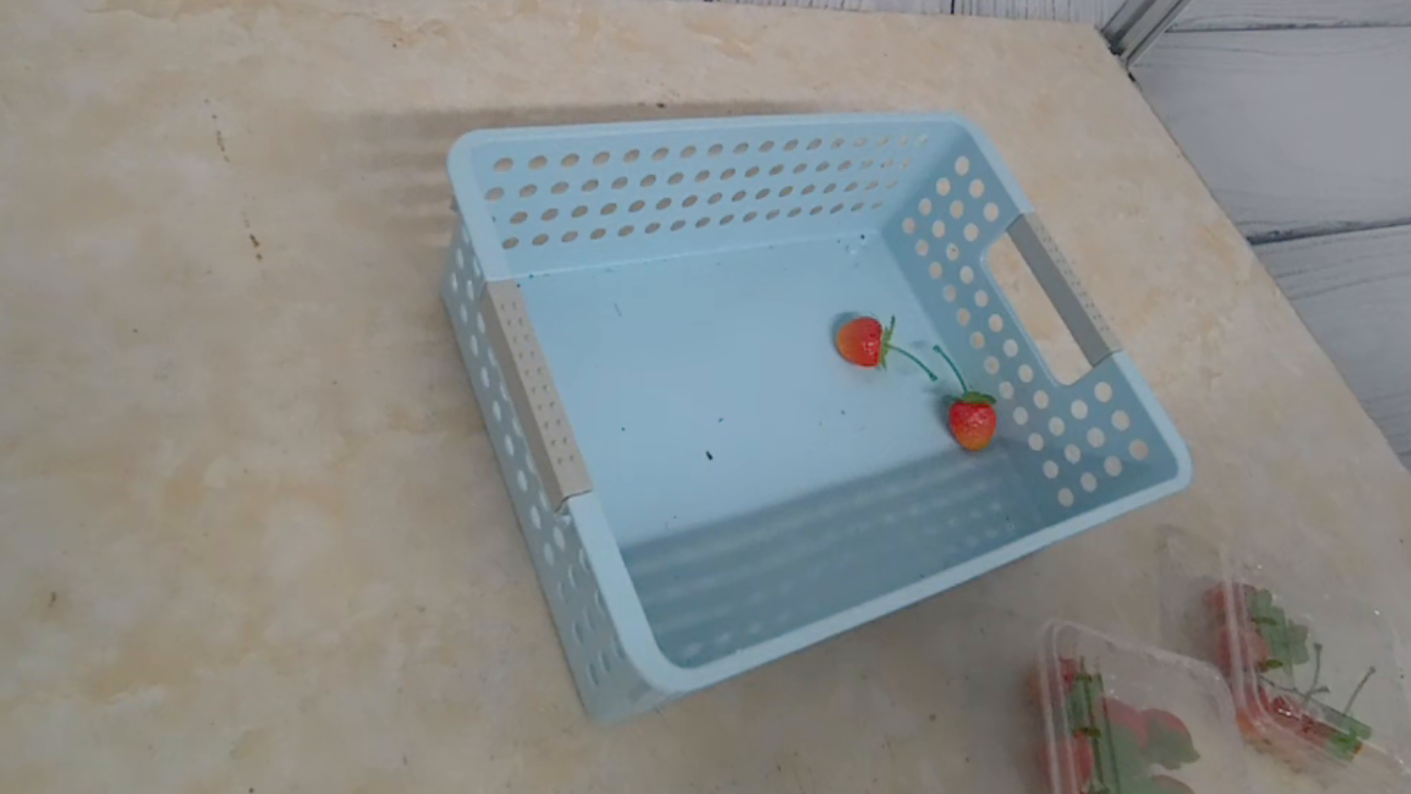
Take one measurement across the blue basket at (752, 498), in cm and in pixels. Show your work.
True size ≈ 21.6 cm
Edges: (708, 119), (897, 607)
Apparent size = √((897 - 708)² + (607 - 119)²) = 523 px
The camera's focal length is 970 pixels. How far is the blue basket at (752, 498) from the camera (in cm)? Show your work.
Distance from the camera = focal length × true size / apparent size = 970 × 21.6 / 523 = 40.1 cm
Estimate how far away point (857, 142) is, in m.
0.470
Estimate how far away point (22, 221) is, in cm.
36.7
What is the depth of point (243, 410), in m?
0.363
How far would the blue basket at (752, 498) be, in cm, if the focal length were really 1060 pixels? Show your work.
Distance from the camera = focal length × true size / apparent size = 1060 × 21.6 / 523 = 43.8 cm
